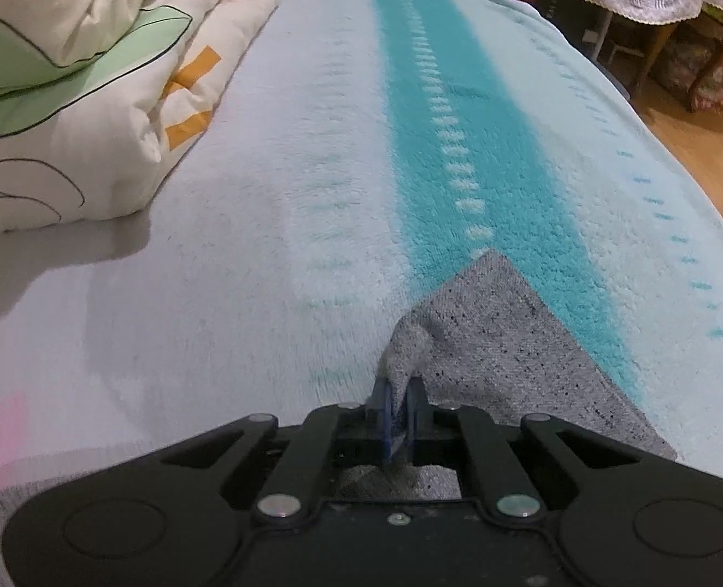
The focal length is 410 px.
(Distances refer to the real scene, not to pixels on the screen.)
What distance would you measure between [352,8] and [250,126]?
262 mm

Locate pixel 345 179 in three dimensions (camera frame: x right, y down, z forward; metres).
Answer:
(-0.010, -0.066, 0.231)

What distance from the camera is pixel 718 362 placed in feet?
0.532

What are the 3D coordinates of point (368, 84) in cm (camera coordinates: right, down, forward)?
(0.2, -16.5, 29.2)

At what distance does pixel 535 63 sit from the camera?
33.8 centimetres

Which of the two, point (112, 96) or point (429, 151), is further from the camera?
point (429, 151)

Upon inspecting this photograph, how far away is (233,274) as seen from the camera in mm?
194

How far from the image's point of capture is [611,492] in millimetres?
52

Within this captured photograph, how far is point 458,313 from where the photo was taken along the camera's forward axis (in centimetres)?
16.3

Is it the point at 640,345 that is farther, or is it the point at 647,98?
the point at 647,98

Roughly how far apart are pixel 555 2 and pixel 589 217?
113.2cm

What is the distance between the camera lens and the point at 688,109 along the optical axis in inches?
43.48

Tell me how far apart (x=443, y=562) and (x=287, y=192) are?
0.209 meters

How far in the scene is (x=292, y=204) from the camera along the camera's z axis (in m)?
0.220

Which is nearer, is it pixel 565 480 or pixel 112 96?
pixel 565 480

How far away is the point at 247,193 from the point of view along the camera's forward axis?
0.735 ft

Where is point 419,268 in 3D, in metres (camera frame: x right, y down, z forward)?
(0.029, -0.012, 0.198)

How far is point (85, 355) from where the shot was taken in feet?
0.542

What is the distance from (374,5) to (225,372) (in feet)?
1.487

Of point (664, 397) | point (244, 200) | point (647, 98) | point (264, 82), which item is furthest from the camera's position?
point (647, 98)

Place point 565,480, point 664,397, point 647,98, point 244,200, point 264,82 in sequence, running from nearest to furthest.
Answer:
point 565,480 < point 664,397 < point 244,200 < point 264,82 < point 647,98

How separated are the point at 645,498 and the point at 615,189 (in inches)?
9.94

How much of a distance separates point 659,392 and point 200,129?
1.046ft
